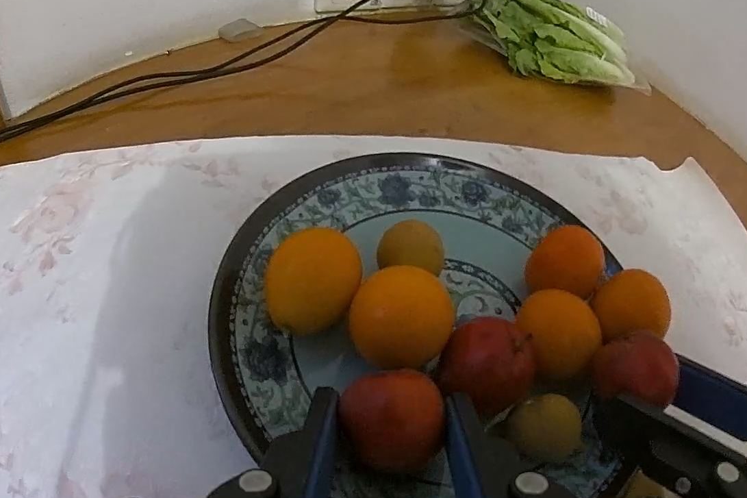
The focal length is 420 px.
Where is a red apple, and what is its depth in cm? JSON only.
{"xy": [487, 359], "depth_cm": 12.2}
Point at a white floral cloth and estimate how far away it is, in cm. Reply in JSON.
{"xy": [46, 384], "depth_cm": 11.7}
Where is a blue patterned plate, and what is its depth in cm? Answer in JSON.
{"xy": [491, 220], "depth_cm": 19.6}
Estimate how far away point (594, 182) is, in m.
0.25
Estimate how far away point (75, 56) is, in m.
0.24
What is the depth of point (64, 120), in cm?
23.1
